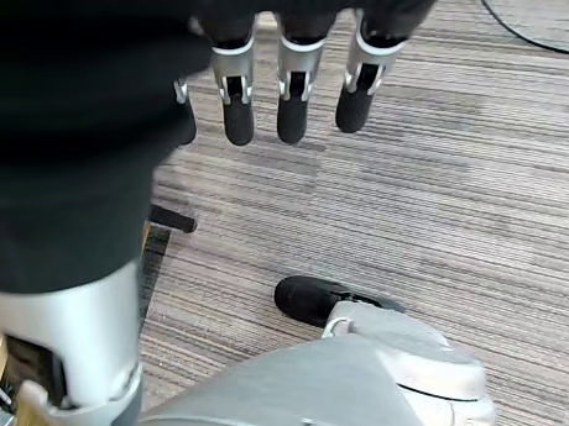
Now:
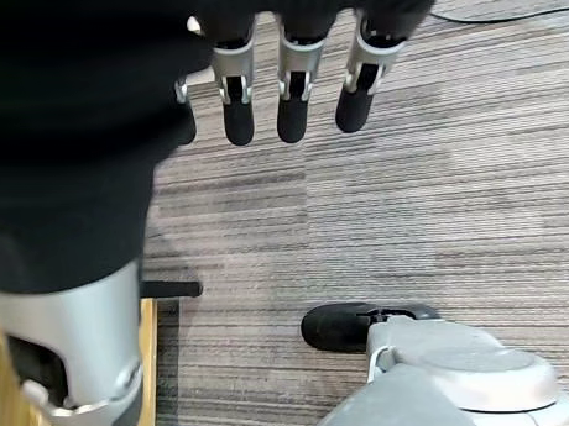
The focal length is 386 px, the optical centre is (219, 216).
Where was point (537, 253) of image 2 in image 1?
[516, 286]
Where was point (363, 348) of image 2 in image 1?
[323, 322]
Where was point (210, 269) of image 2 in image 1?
[208, 212]
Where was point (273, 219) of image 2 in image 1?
[282, 182]
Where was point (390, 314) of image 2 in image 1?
[360, 300]
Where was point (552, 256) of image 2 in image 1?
[529, 292]
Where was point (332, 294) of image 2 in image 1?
[313, 267]
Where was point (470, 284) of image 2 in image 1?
[444, 295]
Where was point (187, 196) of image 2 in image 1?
[206, 136]
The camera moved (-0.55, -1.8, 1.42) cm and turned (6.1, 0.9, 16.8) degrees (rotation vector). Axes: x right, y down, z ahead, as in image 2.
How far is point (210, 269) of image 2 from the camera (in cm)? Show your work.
Same point in image 1: (208, 212)
Lens distortion: small
Without the rotation = (208, 212) rotated by (-6.1, -0.9, -16.8) degrees = (207, 257)
Shift in y = 257 - 269 = -12 px
Pixels from centre = 257 - 216 = 41 px
Depth = (focal length * move down - pixels from centre * move ahead) / shift = (386 * (-1.8) - 41 * 1.42) / (-12) = (-694.8 - 58.22) / (-12) = -753.02 / (-12) = 62.8 cm
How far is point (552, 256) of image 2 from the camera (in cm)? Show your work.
Same point in image 1: (529, 292)
Lens distortion: small
Without the rotation = (529, 292) rotated by (-6.1, -0.9, -16.8) degrees = (538, 241)
Shift in y = 241 - 256 = -15 px
Pixels from centre = 241 - 216 = 25 px
Depth = (focal length * move down - pixels from centre * move ahead) / shift = (386 * (-1.8) - 25 * 1.42) / (-15) = (-694.8 - 35.5) / (-15) = -730.3 / (-15) = 48.7 cm
